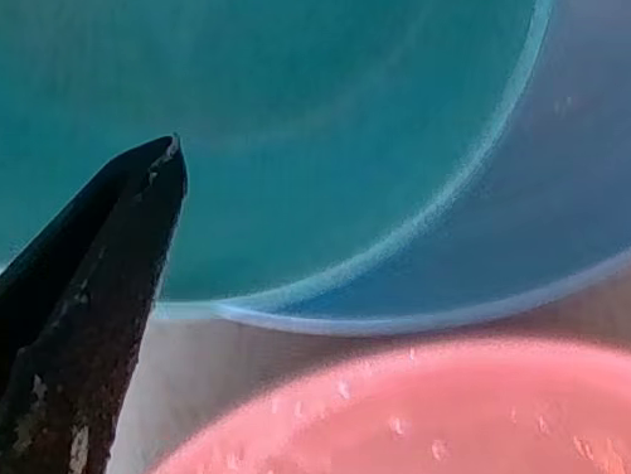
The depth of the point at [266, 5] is 15.8 centimeters.
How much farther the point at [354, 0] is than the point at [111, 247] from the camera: 5.8 centimeters.
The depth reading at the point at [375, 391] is 19.1 centimeters.
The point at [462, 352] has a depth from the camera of 18.1 centimeters.
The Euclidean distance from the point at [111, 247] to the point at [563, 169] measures 10.4 centimeters.
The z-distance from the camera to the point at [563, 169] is 16.7 centimeters.
